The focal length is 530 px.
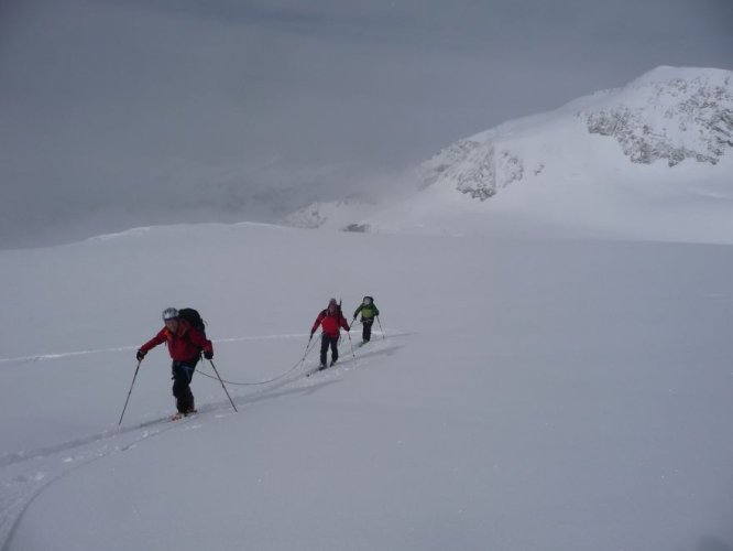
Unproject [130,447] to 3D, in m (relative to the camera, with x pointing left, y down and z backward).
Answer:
(3.17, 2.31, -7.13)

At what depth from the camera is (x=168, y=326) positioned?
30.0 ft

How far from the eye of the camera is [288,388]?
11.1m

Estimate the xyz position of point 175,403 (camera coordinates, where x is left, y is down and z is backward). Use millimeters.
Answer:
(3847, 2583, -10711)

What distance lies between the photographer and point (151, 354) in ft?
49.4

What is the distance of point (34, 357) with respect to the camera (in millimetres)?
14836

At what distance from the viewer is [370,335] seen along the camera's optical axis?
16781 millimetres

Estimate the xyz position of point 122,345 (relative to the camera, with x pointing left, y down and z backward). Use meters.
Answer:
(7.57, 2.17, -16.50)

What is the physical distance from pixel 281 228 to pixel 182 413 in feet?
125

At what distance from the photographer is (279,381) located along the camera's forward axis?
40.2 feet

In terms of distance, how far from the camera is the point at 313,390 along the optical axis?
1007cm

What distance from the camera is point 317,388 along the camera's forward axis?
33.6 ft

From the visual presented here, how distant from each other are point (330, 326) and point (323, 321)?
0.27 m

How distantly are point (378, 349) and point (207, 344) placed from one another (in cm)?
624

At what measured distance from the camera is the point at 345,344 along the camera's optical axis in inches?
677
